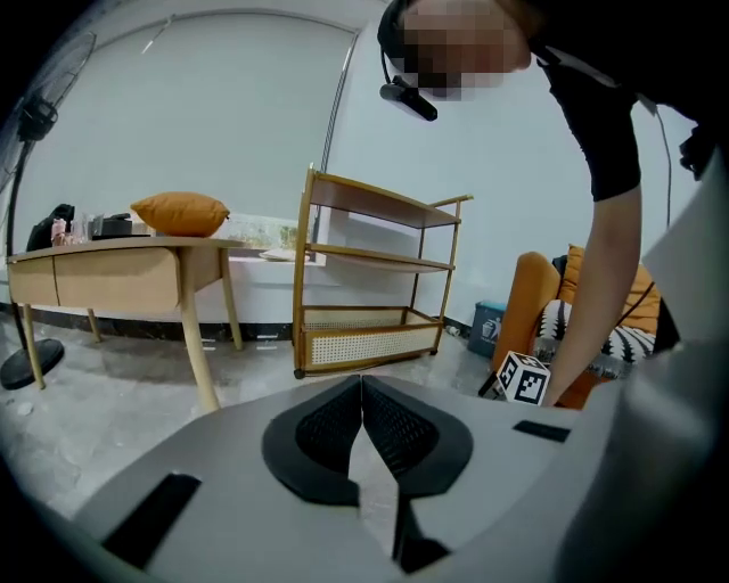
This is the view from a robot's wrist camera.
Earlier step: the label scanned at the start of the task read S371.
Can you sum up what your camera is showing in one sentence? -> A room with a desk, a tiered rolling rack and an orange armchair is visible beyond black gripper fingers, while a person leans in from the right.
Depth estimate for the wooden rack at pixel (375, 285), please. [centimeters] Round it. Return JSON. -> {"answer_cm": 94}
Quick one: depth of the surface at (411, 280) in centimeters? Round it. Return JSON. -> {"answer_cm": 103}
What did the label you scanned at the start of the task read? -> The label read S371.
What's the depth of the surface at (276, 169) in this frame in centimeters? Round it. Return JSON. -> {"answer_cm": 72}
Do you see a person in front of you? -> Yes, on the right.
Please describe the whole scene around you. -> You are looking into a room with pale walls and a shiny grey floor, with your black gripper fingers in the foreground. On the left are a standing fan and a light wood desk with various items on top, and a tiered rack on wheels stands near the middle. On the right, a person in a black short-sleeved top bends over near an orange armchair, reaching down by a cube with black-and-white markers.
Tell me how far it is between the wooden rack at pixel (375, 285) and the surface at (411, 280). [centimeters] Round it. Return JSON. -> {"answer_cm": 25}
